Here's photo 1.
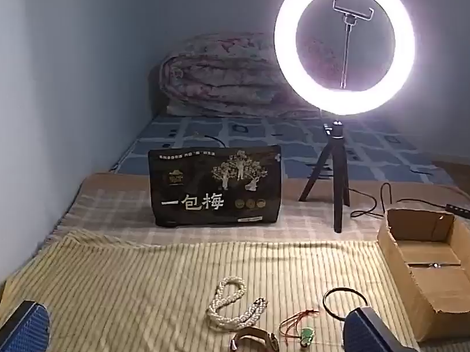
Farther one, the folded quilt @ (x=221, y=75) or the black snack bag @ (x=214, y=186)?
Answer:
folded quilt
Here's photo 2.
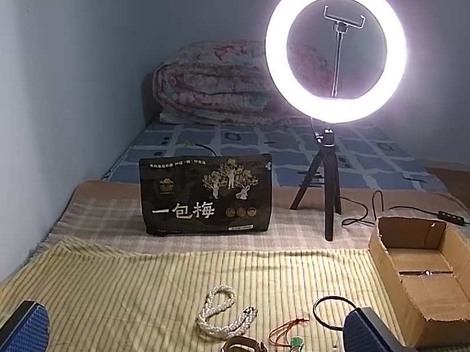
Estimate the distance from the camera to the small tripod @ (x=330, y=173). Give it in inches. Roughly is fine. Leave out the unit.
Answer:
25
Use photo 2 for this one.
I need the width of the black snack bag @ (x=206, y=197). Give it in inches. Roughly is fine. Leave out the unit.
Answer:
6
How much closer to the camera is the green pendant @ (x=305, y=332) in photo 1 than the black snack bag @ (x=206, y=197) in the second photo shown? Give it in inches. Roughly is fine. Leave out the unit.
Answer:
9
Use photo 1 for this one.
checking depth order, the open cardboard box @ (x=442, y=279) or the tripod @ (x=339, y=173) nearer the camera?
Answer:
open cardboard box
